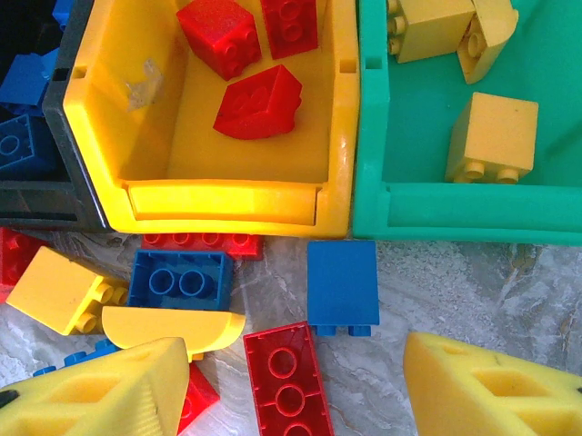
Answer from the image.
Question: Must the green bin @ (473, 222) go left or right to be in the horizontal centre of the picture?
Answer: left

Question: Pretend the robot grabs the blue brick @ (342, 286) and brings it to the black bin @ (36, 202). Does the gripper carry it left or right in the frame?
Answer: left

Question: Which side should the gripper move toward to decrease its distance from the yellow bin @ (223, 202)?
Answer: left

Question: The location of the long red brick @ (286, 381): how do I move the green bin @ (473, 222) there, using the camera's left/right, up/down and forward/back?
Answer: 8.4 cm left; 7.3 cm down; 0.3 cm forward

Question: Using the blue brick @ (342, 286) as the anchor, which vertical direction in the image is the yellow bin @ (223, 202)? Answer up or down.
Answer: up

